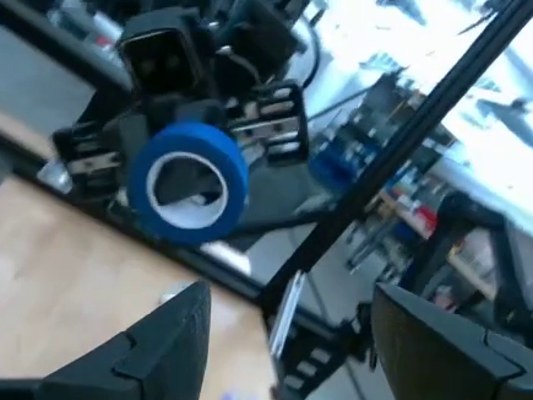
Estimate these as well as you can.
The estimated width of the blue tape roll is 62 millimetres.
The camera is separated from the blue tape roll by 213 millimetres.
